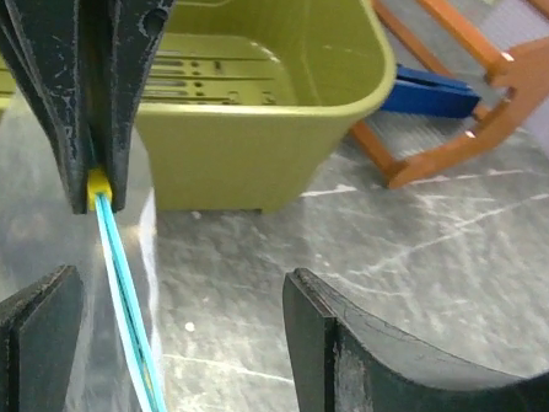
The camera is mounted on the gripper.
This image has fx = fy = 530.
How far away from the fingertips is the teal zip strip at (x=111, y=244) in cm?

4

